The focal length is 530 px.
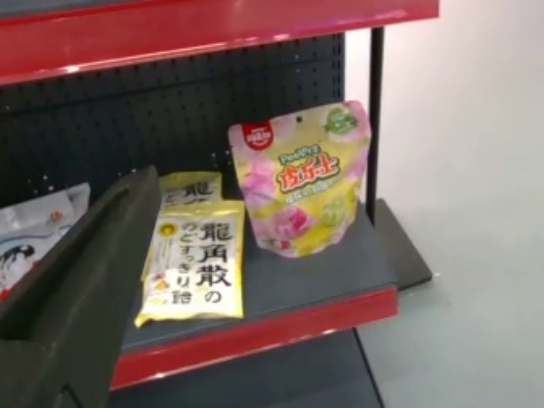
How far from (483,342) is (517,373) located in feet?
0.341

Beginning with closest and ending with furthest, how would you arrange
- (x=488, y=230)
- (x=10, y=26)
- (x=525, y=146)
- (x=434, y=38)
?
(x=10, y=26) → (x=488, y=230) → (x=525, y=146) → (x=434, y=38)

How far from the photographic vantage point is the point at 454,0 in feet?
8.188

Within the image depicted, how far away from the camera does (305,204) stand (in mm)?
702

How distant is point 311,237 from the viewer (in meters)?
0.744

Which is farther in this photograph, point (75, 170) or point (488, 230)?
point (488, 230)

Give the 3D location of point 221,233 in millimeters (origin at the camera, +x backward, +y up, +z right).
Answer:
(-769, -43, -71)

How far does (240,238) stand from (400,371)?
69.8 centimetres

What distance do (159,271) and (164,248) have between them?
0.131 feet

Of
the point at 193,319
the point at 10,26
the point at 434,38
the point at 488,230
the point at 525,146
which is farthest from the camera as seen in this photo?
the point at 434,38

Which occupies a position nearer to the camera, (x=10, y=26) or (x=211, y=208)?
(x=10, y=26)

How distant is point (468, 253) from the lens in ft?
4.879

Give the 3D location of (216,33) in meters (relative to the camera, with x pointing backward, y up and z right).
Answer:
(-0.390, 0.124, -0.040)

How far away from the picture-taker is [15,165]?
2.732ft

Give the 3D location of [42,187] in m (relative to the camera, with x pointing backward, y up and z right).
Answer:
(-0.862, 0.026, -0.354)

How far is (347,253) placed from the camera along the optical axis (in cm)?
76.5

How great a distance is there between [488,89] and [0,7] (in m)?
1.970

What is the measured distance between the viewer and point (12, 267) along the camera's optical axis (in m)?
0.715

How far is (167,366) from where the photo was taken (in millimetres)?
680

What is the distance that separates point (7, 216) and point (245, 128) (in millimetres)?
377

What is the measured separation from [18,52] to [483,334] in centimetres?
124.4

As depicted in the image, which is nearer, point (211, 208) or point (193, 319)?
point (193, 319)

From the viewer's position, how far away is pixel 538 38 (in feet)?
7.370
